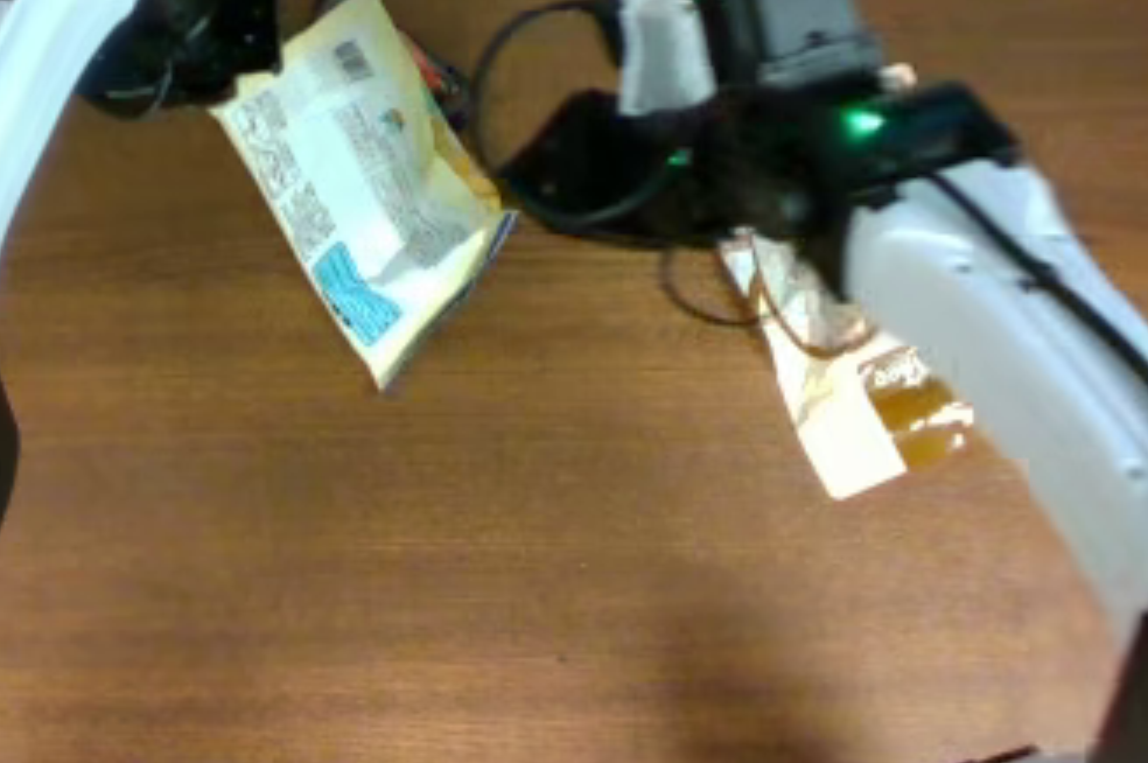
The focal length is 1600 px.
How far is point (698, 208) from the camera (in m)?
0.705
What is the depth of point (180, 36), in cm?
73.5
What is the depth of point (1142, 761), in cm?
45.1
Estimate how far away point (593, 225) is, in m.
0.720
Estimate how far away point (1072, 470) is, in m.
0.490
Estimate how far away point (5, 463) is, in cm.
55.5
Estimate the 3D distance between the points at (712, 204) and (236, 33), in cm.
23.9
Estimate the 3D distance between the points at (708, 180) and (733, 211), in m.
0.018
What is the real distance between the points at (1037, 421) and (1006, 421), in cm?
2.1
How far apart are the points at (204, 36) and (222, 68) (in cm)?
2.2
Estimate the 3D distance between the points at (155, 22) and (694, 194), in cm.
25.3
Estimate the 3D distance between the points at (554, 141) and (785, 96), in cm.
16.1
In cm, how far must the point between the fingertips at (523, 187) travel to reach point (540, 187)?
0.9
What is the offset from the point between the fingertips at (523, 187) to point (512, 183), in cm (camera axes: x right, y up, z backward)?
-0.7, 0.2, 1.3
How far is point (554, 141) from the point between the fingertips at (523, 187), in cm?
5.5
